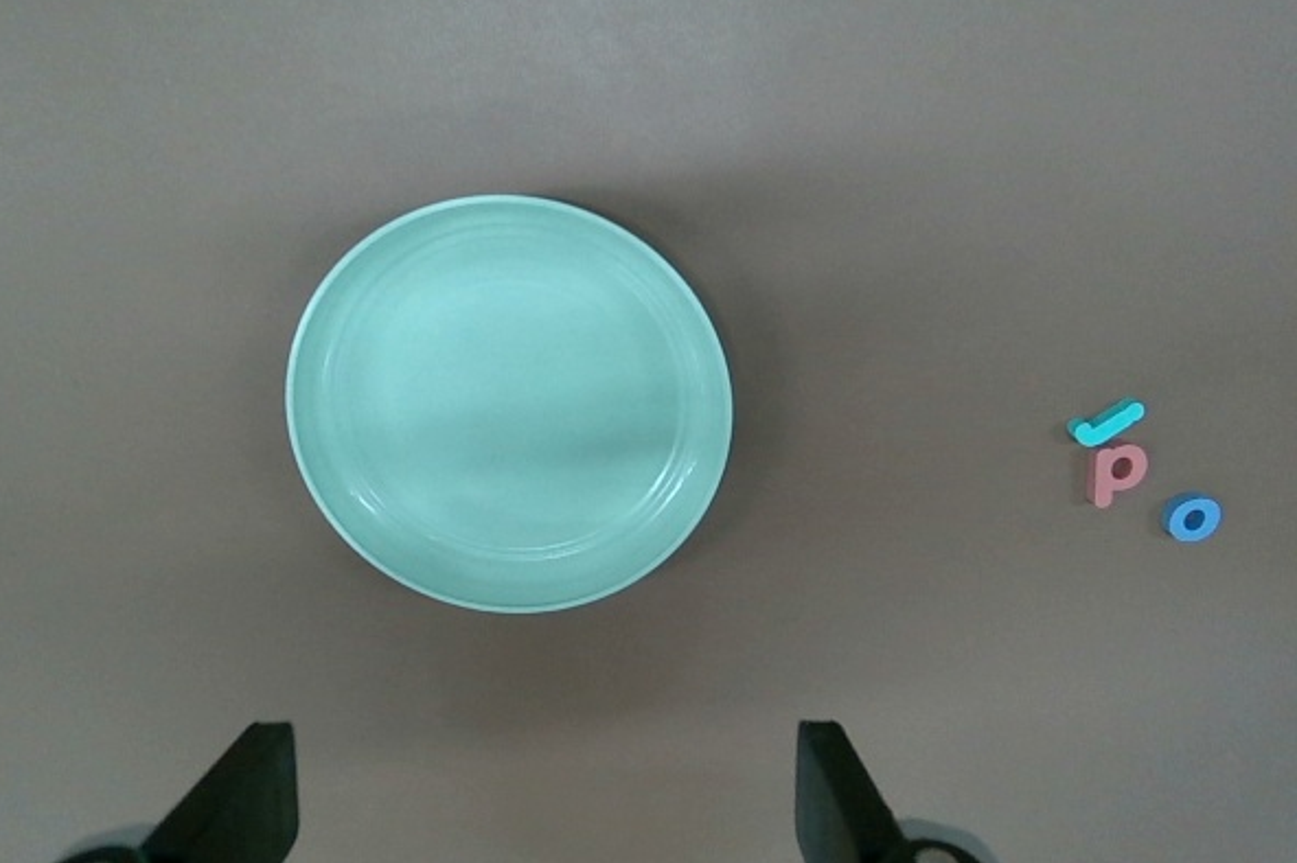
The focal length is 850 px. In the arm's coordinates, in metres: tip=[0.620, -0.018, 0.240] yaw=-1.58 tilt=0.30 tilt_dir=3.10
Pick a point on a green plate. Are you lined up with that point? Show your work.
Green plate: pixel (511, 401)
Going straight down, the gripper lands at: (583, 354)
Offset right in the image ≈ -0.034 m
Offset up in the image ≈ -0.022 m
Image right, in the arm's axes = (cos(yaw), sin(yaw)) = (cos(-1.58), sin(-1.58)) = (-0.009, -1.000)
Image up, in the arm's axes = (-sin(yaw), cos(yaw)) = (1.000, -0.009)
Move = offset right × image right + offset up × image up = -0.034 × (-0.009, -1.000) + (-0.022) × (1.000, -0.009) = (-0.022, 0.034) m
Goal = tip + move = (0.620, -0.018) + (-0.022, 0.034) = (0.598, 0.016) m
Distance to move = √((-0.022)² + 0.034²) = 0.040 m
Lined up (within 0.02 m)? 0.040 ≥ 0.02, so no
